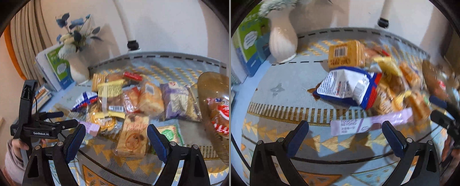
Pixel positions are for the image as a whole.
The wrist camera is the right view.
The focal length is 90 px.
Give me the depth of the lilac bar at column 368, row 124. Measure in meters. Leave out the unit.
0.116

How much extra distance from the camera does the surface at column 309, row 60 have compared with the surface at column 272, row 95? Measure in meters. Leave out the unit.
0.077

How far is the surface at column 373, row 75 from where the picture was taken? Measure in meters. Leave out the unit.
0.140

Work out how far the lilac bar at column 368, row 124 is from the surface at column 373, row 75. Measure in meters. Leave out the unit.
0.081

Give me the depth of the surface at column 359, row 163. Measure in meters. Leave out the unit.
0.101

